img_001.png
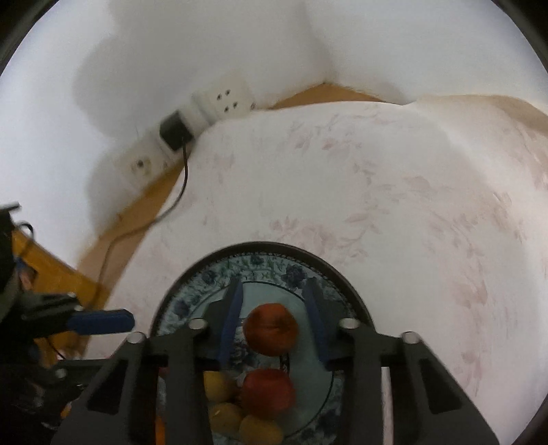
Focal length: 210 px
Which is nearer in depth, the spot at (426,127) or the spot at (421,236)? The spot at (421,236).
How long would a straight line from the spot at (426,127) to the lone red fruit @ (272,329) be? 24.9 centimetres.
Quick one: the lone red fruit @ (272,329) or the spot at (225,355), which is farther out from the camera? The lone red fruit @ (272,329).
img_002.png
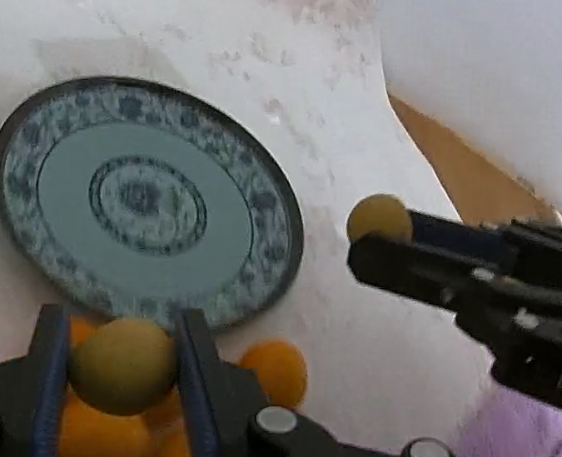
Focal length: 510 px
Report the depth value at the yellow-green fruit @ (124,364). 10.4 centimetres.
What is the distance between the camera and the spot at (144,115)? 30.8 centimetres.
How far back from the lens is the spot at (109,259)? 23.8 centimetres.
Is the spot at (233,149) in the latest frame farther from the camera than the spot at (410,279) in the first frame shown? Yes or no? Yes.
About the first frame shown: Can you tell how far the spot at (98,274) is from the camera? 28.1 centimetres.
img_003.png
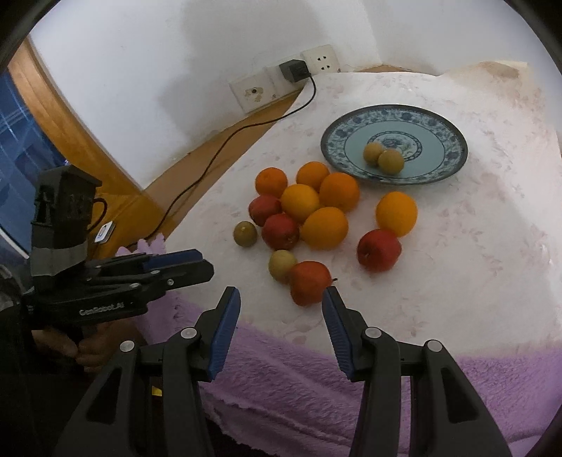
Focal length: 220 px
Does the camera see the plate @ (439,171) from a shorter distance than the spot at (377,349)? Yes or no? No.
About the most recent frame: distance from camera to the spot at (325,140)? 24.1 centimetres.
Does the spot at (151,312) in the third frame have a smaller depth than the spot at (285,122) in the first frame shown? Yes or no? Yes.
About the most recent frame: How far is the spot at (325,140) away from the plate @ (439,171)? 13.8 centimetres.
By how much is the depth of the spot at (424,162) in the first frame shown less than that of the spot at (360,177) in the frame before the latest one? 24.7 centimetres.
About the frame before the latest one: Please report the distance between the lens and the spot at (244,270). 27.6 centimetres.
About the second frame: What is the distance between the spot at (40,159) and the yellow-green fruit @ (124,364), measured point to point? 18.5 centimetres.
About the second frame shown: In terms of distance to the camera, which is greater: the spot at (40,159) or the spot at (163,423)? The spot at (40,159).
